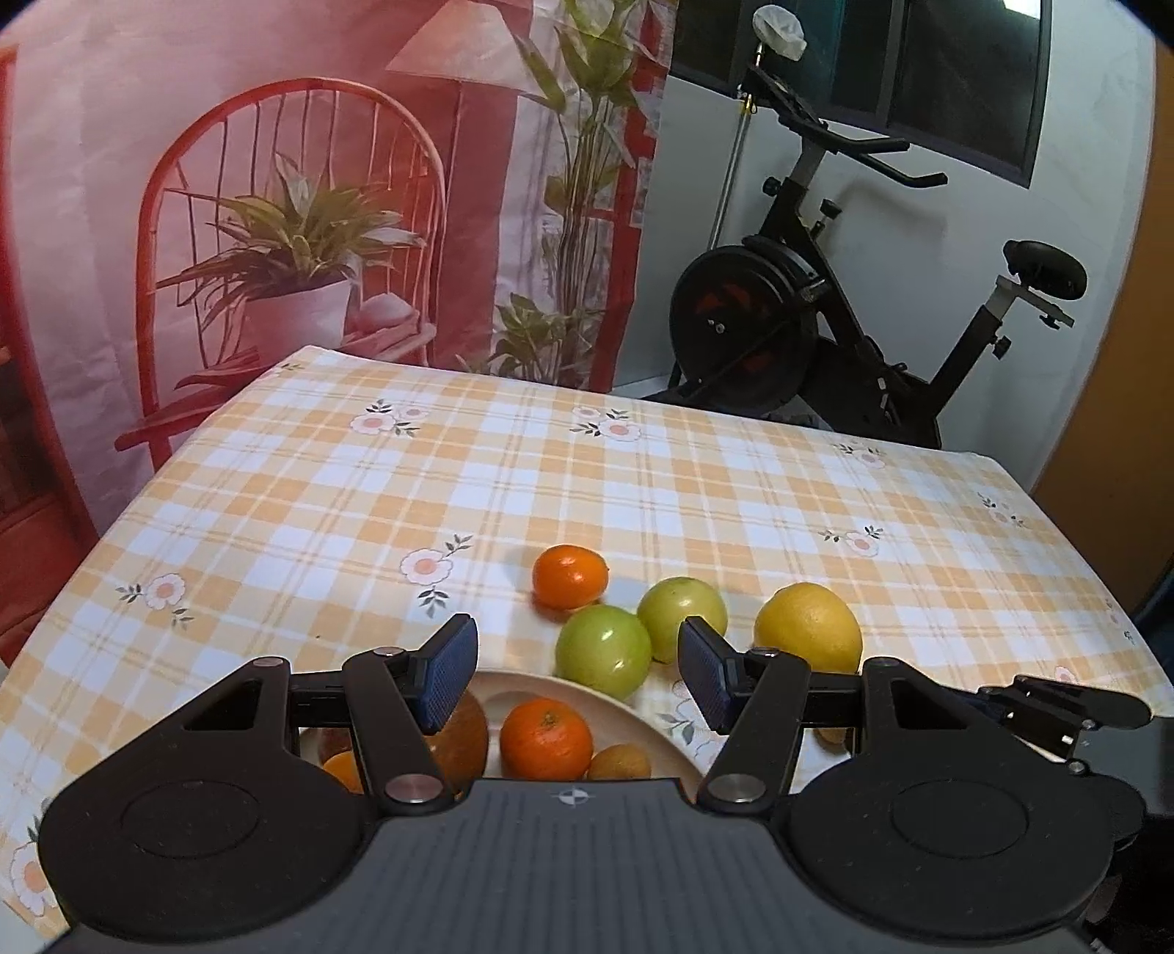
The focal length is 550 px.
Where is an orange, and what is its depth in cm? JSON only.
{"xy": [548, 743], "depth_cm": 19.7}
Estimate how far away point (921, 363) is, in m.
1.24
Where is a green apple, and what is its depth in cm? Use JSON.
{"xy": [605, 647], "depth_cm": 23.6}
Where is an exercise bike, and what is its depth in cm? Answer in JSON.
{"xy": [748, 306], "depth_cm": 132.0}
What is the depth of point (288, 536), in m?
0.31
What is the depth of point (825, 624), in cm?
24.8
